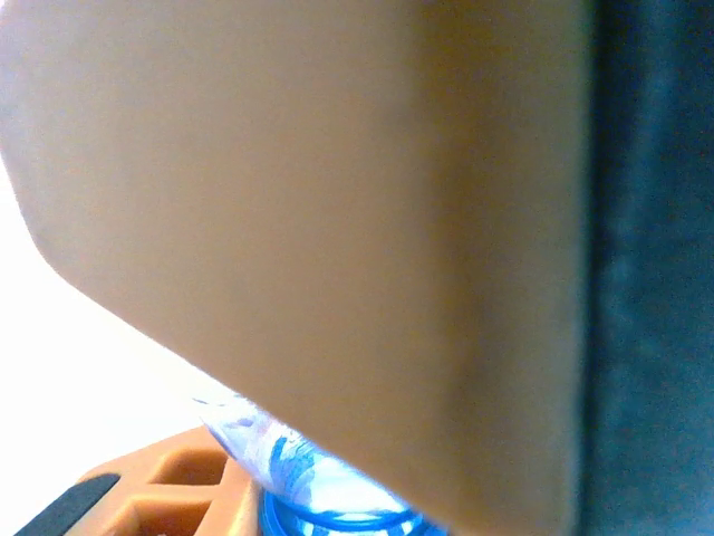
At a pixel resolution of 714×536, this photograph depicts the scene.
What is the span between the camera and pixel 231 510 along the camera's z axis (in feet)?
0.185

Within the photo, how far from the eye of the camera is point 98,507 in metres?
0.055

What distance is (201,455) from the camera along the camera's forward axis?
0.233ft

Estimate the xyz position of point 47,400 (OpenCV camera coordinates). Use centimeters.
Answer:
(-24.0, 10.5, 34.0)

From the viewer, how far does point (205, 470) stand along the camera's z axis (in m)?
0.071

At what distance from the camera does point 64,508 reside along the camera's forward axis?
0.055 meters

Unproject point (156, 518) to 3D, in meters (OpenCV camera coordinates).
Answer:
(-0.026, 0.034, 0.058)

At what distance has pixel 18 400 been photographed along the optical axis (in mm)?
318

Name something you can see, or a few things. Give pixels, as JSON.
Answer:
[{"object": "blue ring", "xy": [341, 524]}]

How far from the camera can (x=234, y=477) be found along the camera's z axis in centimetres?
6.5

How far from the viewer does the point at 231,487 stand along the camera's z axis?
61mm
